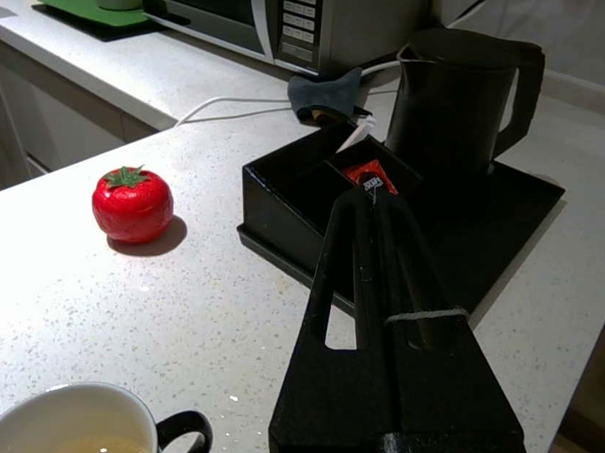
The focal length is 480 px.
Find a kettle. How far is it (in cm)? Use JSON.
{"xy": [462, 63], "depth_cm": 46.2}
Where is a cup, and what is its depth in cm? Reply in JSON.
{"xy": [82, 427], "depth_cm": 25.8}
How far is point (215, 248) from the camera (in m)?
0.494
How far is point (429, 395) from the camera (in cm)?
7.2
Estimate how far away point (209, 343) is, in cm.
40.0
